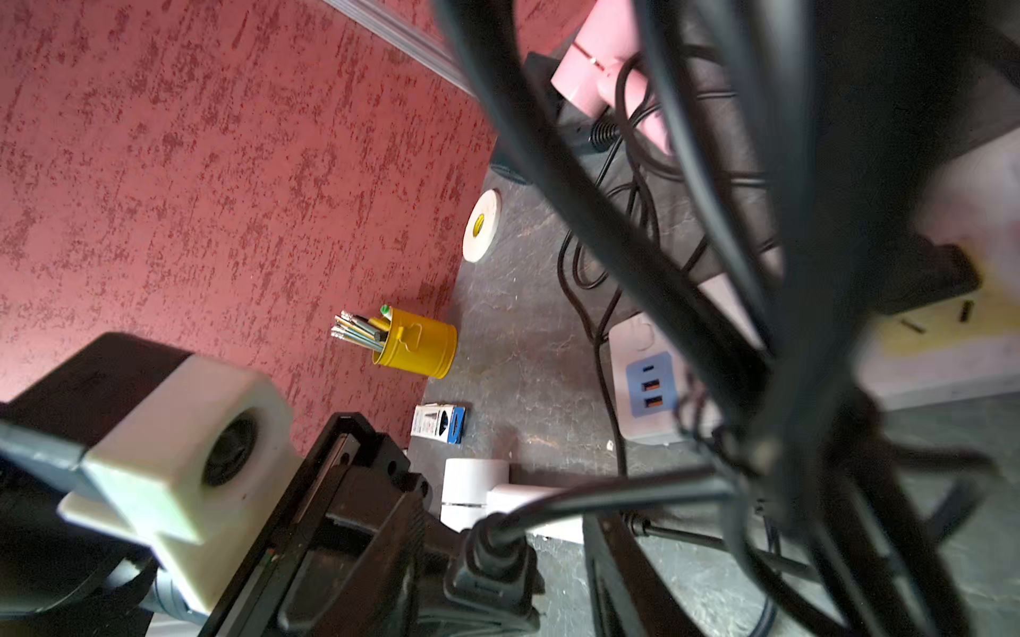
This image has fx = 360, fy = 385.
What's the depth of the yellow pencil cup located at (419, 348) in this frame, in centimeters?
57.6 cm
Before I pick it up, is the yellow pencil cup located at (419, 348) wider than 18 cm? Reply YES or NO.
NO
